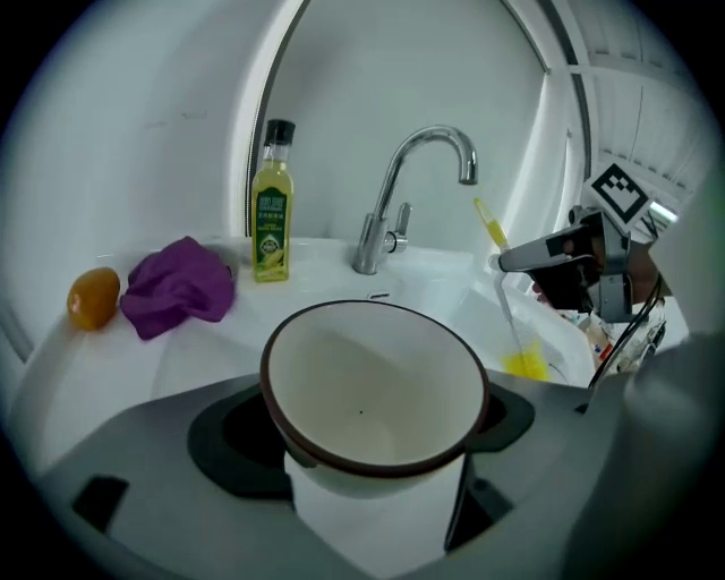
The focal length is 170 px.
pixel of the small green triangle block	no small green triangle block in this image
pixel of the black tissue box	black tissue box not visible
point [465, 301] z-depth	423 mm
